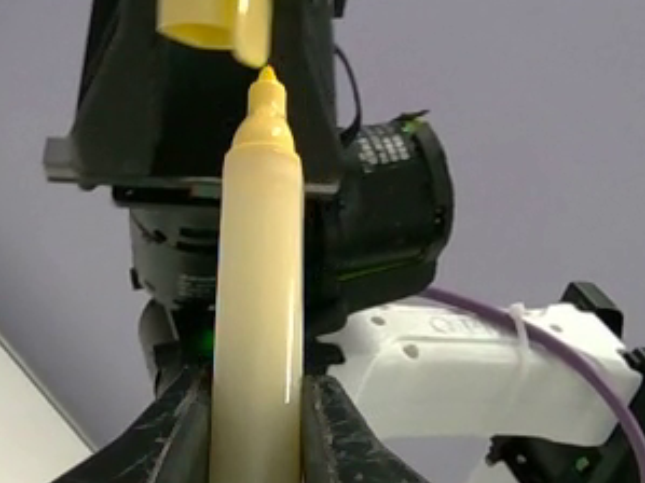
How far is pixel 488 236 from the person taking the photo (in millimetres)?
804

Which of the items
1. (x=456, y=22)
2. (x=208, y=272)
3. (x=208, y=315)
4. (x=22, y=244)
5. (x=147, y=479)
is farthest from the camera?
(x=22, y=244)

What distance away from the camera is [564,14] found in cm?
78.3

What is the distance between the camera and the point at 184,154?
224mm

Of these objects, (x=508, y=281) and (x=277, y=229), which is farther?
(x=508, y=281)

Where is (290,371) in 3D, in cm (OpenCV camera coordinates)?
(-0.5, 2.1, 13.2)

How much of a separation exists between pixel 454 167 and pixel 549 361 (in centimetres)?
41.1

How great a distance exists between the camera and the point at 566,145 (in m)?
0.792

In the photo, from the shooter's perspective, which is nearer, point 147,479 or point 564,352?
point 147,479

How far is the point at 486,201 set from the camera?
80.2 centimetres

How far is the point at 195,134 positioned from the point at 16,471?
0.540m

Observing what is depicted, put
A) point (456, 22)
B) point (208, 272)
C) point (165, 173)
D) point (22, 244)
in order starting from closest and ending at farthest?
point (165, 173) → point (208, 272) → point (456, 22) → point (22, 244)

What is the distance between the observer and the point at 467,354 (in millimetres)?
387

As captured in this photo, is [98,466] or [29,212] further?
[29,212]

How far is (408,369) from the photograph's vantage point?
0.373m

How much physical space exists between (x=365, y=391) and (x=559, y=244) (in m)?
0.481

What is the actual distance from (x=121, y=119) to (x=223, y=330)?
0.081 meters

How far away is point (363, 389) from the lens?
14.38 inches

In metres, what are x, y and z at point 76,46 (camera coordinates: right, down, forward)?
(-0.240, -0.189, 0.826)

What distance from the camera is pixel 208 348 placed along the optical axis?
32.2 centimetres

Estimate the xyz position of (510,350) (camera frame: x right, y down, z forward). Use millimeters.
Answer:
(89, 52, 401)

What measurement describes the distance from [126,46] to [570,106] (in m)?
0.672

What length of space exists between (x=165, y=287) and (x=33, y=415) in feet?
1.651
